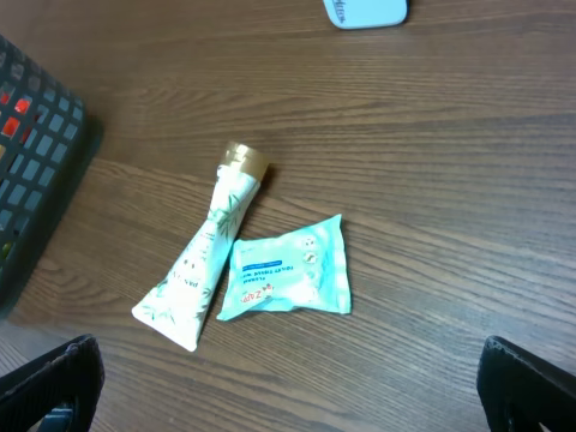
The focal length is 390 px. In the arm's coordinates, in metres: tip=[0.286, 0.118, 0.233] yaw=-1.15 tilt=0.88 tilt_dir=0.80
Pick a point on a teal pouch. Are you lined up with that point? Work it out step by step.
Teal pouch: at (287, 268)
Where the gripper would land, going straight down: (417, 363)
Offset right in the picture: about -0.102 m
Offset up in the picture: about 0.081 m
Picture right, in the arm's axes = (cos(yaw), sin(yaw)) = (cos(-1.15), sin(-1.15)) = (0.408, -0.913)
Picture up, in the arm's axes = (-sin(yaw), cos(yaw)) = (0.913, 0.408)
Move = offset right * picture right + offset up * picture up = -0.102 * (0.408, -0.913) + 0.081 * (0.913, 0.408) = (0.032, 0.126) m
Goal = tip + move = (0.286, 0.118) + (0.032, 0.126) = (0.318, 0.244) m
Distance to move = sqrt(0.032^2 + 0.126^2) = 0.130 m
Lined up (within 0.02 m)? 0.130 >= 0.02, so no
